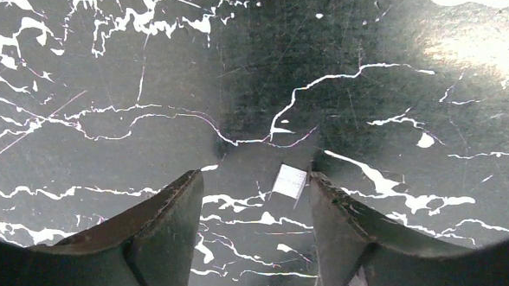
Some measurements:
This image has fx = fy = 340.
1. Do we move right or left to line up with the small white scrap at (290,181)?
To reach the small white scrap at (290,181), the hand has to go right.
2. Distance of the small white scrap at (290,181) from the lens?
The small white scrap at (290,181) lies at roughly 15.6 centimetres from the camera.
